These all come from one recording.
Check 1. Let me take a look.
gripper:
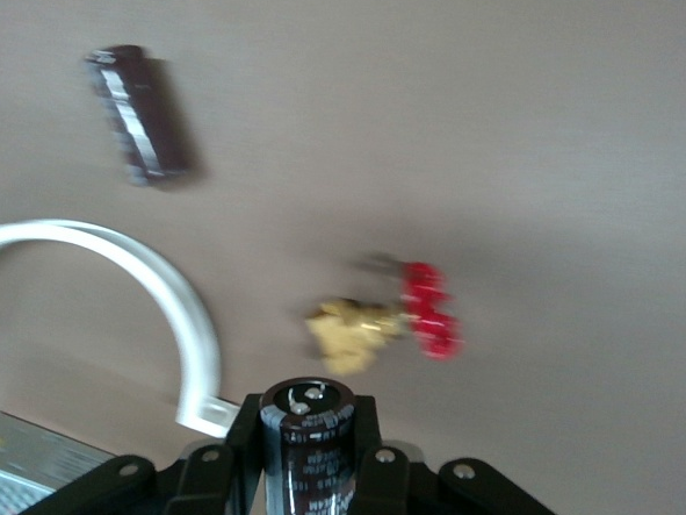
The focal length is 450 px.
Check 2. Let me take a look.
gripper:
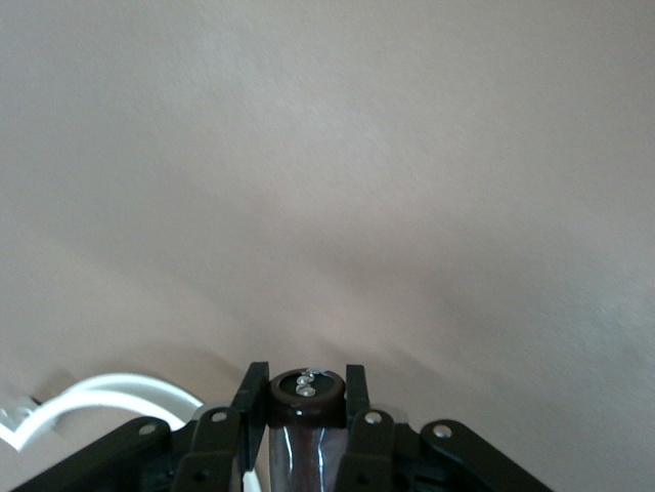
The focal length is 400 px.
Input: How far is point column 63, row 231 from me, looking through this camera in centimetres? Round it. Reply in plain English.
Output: It's roughly 24cm from the lens.
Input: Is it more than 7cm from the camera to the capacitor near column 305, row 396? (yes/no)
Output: Yes.
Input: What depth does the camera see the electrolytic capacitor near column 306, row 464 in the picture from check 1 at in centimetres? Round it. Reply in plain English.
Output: It's 13cm away.
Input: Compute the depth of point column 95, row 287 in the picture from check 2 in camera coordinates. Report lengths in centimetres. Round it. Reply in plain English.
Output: I'd say 24cm.
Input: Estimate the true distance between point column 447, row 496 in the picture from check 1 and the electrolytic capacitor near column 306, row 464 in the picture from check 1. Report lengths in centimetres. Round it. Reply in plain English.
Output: Best guess: 4cm.
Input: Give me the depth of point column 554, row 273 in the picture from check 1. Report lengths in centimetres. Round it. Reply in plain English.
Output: Looks like 26cm.
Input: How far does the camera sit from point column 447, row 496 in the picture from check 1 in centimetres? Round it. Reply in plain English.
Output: Maybe 11cm.
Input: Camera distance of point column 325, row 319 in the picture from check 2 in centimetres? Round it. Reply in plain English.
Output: I'd estimate 22cm.
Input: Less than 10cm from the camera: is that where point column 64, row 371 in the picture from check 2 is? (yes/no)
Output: No.
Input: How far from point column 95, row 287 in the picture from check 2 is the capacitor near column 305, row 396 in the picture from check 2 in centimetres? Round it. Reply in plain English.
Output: It's about 17cm.
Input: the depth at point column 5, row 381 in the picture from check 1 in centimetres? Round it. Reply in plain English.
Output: Approximately 26cm.
